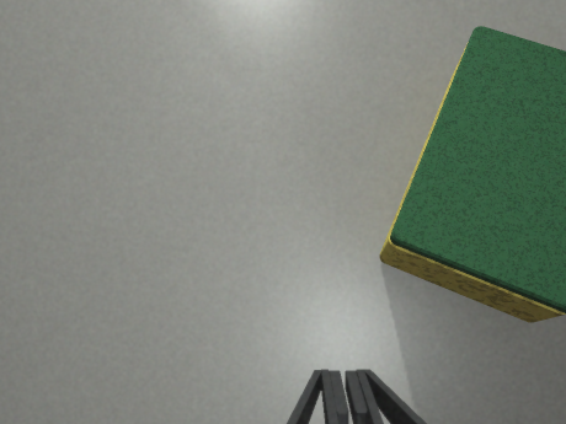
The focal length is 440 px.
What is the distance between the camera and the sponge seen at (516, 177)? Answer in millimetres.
178 mm.
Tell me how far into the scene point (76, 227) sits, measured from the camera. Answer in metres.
0.221 m.
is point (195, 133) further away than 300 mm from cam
No.
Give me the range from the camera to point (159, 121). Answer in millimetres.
241 mm.
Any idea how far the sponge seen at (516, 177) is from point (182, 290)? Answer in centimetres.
15.5 cm.
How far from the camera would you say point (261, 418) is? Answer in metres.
0.183 m.
